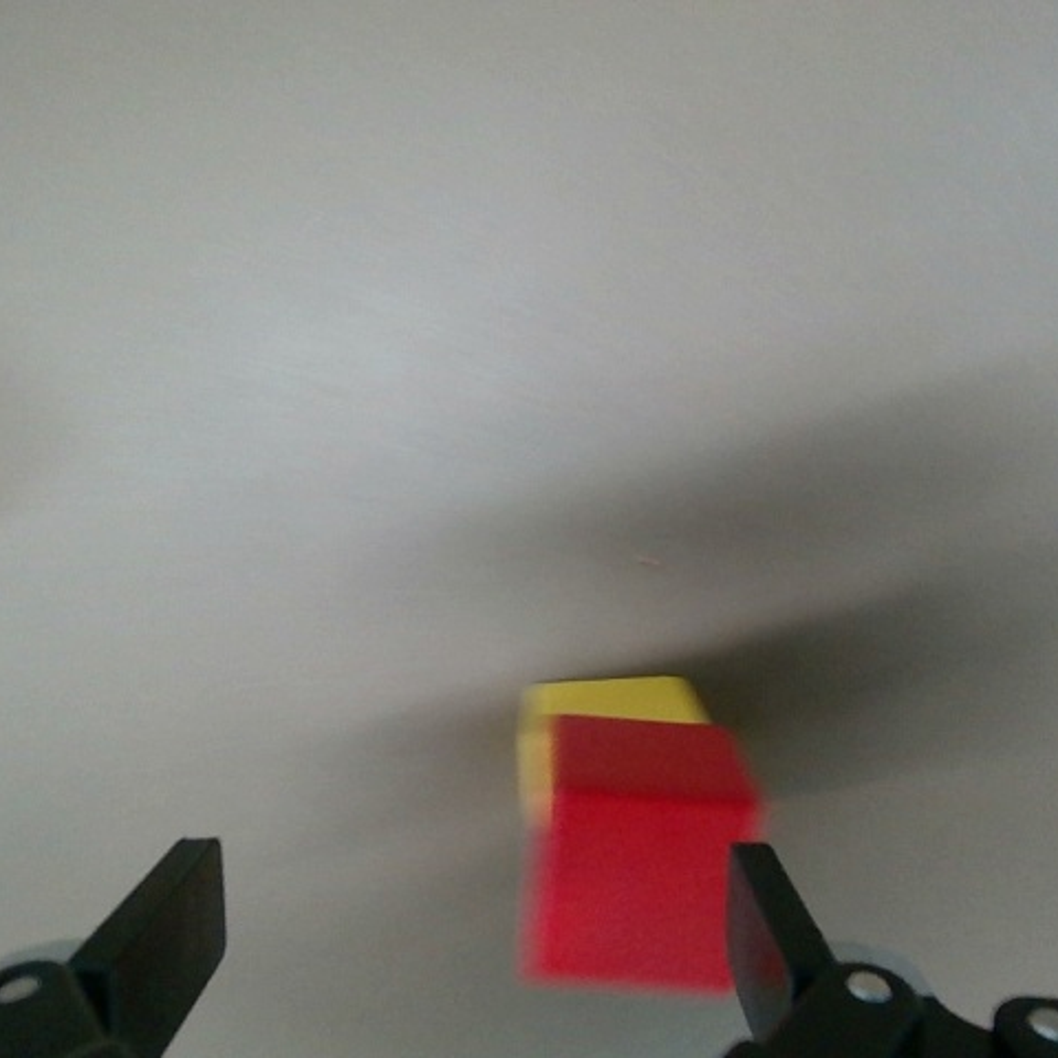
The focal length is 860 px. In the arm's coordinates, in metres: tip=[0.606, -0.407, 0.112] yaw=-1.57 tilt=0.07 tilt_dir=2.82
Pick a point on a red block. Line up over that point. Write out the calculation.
Red block: pixel (653, 799)
Going straight down, the gripper lands at: (508, 669)
Gap right in the image ~ 0.038 m
Gap up in the image ~ -0.004 m
Image right, in the arm's axes = (cos(yaw), sin(yaw)) = (cos(-1.57), sin(-1.57)) = (0.001, -1.000)
Image up, in the arm's axes = (-sin(yaw), cos(yaw)) = (1.000, 0.001)
Move = gap right * image right + gap up * image up = 0.038 * (0.001, -1.000) + (-0.004) * (1.000, 0.001) = (-0.004, -0.038) m
Target = tip + move = (0.606, -0.407) + (-0.004, -0.038) = (0.602, -0.445) m
Length of the move = sqrt((-0.004)**2 + (-0.038)**2) = 0.038 m
Lined up to begin with (within 0.02 m)? 0.038 >= 0.02, so no
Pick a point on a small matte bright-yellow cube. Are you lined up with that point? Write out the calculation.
Small matte bright-yellow cube: pixel (664, 699)
Going straight down, the gripper lands at: (508, 669)
Gap right in the image ~ 0.050 m
Gap up in the image ~ -0.007 m
Image right, in the arm's axes = (cos(yaw), sin(yaw)) = (cos(-1.57), sin(-1.57)) = (0.001, -1.000)
Image up, in the arm's axes = (-sin(yaw), cos(yaw)) = (1.000, 0.001)
Move = gap right * image right + gap up * image up = 0.050 * (0.001, -1.000) + (-0.007) * (1.000, 0.001) = (-0.007, -0.050) m
Target = tip + move = (0.606, -0.407) + (-0.007, -0.050) = (0.599, -0.457) m
Length of the move = sqrt((-0.007)**2 + (-0.050)**2) = 0.050 m
Lined up (within 0.02 m)? 0.050 >= 0.02, so no
